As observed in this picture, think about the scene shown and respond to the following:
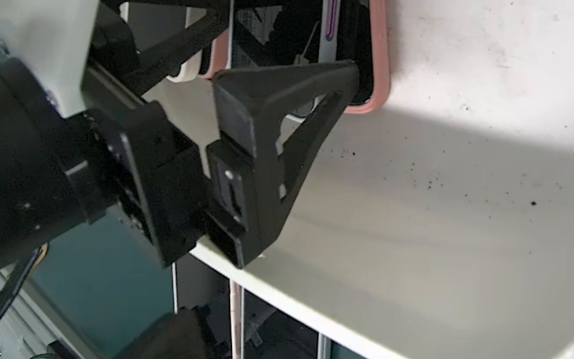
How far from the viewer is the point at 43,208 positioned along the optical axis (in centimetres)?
16.0

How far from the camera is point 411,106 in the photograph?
222 millimetres

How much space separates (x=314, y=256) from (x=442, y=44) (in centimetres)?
10.8

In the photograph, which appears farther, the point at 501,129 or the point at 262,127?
the point at 501,129

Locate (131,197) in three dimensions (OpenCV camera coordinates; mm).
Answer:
(-48, 3, 169)

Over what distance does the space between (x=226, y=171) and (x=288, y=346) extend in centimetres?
20.7

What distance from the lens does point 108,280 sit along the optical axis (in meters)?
0.528

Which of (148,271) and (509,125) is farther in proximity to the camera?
(148,271)

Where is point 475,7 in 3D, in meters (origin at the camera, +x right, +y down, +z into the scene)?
(0.084, -0.071, 0.185)

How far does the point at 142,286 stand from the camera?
479 mm

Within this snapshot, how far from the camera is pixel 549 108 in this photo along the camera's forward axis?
0.172 metres

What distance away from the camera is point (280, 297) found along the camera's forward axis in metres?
0.200

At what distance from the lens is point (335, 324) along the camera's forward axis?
17.9 cm

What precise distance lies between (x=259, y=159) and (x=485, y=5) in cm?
11.7

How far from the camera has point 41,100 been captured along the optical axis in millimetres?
152

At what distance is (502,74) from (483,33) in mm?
20

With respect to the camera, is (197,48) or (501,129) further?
(197,48)

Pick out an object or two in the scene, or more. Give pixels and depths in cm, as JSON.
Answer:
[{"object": "storage box", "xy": [547, 5], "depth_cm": 16.3}]
